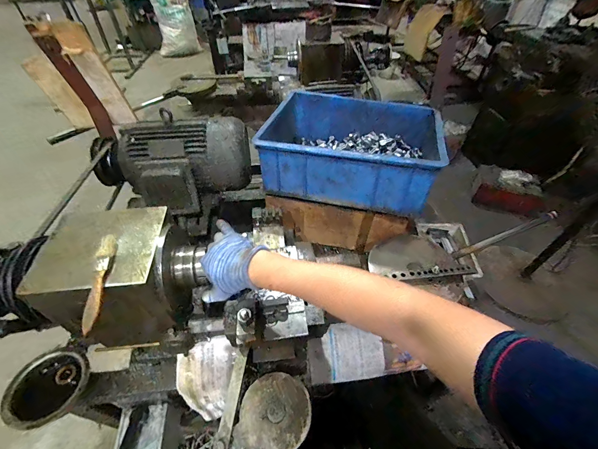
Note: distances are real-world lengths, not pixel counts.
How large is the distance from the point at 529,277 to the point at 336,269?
1.759 meters

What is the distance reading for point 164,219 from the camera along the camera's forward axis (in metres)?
0.481

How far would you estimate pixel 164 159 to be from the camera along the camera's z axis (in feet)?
2.181

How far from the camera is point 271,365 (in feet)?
1.527

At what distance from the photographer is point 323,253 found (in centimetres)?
81.9

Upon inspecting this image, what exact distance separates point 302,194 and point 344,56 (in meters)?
0.862

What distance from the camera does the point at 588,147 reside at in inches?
62.36

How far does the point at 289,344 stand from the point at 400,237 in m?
0.351

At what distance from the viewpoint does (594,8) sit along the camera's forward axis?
1.569 metres

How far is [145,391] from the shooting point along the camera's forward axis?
1.922 feet

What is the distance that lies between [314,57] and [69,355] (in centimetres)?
122.8

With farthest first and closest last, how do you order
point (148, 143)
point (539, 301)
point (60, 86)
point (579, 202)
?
point (579, 202)
point (539, 301)
point (60, 86)
point (148, 143)

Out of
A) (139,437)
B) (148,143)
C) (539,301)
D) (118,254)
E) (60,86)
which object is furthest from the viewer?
(539,301)

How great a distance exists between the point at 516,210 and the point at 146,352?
2.391 metres

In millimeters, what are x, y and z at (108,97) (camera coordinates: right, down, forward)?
(-542, -361, 820)

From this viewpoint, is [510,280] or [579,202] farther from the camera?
[579,202]

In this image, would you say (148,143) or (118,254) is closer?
(118,254)

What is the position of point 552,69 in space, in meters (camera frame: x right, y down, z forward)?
(1.344, -0.823, 1.521)

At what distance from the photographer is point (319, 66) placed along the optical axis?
1.180m

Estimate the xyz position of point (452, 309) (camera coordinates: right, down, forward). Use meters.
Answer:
(0.152, 0.084, 0.284)

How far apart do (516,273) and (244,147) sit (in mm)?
1679

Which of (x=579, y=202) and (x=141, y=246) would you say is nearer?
(x=141, y=246)

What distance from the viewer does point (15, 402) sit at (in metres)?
0.506
